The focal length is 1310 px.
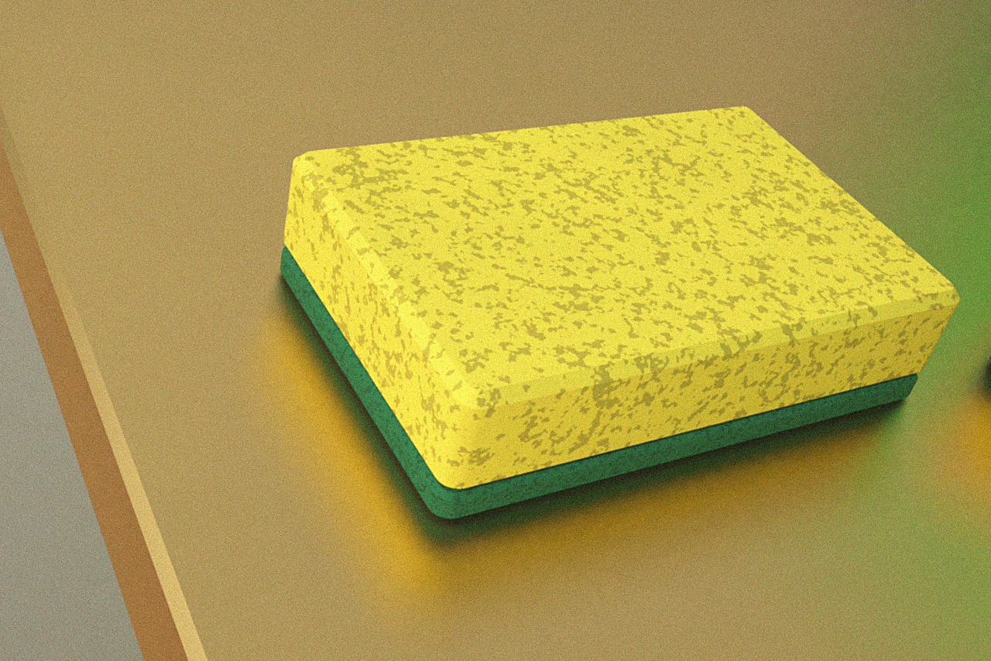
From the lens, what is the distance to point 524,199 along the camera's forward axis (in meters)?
0.241

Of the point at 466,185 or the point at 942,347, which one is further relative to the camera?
the point at 942,347

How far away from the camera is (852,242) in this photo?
25.3 centimetres

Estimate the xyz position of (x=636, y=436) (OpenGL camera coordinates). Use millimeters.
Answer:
(24, -18, -222)

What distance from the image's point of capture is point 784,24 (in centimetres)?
40.0

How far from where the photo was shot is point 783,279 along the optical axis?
0.237 meters

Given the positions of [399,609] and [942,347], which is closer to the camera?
[399,609]

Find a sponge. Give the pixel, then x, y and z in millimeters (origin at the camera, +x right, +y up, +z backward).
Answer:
(599,297), at (18, 6, -221)

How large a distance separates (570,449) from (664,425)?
1.9 cm

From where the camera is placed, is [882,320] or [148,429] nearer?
[148,429]

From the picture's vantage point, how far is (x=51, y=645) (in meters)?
0.800

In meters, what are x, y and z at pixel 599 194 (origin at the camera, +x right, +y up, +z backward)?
(0.020, 0.026, -0.247)

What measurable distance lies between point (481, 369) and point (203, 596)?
5.3 cm

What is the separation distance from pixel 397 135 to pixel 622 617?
0.461 feet

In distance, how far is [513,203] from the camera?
23.9 cm

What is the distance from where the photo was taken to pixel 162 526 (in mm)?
199

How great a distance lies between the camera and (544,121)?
1.057 feet

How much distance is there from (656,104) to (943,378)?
111 mm
